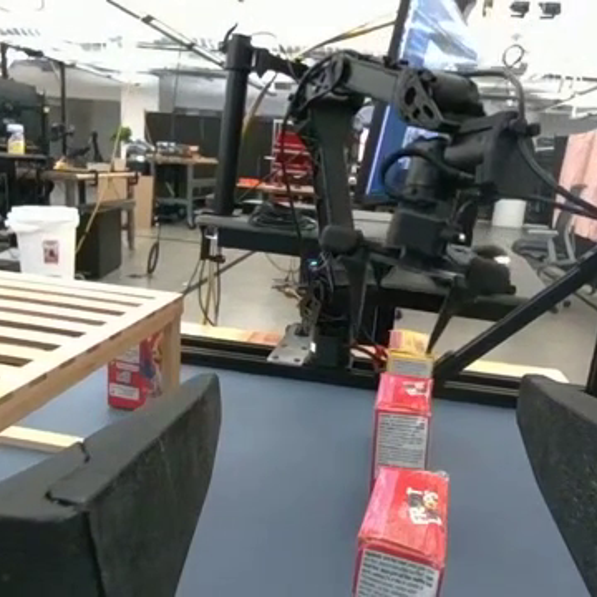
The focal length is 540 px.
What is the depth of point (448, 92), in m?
0.510
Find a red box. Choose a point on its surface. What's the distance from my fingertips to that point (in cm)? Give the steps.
Where the fingertips would meet: at (373, 397), depth ~ 11.0 cm
Red box: at (402, 558), depth ~ 25.1 cm
Ahead = object depth - fingertip depth = 25.1 - 11.0 = 14.1 cm
Right of the fingertips ~ 2.7 cm
Down from the fingertips ~ 10.0 cm
Total distance = sqrt(ahead**2 + right**2 + down**2) = sqrt(14.1**2 + 2.7**2 + 10.0**2) = 17.5 cm
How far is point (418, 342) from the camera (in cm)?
55.3
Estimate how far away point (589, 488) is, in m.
0.083
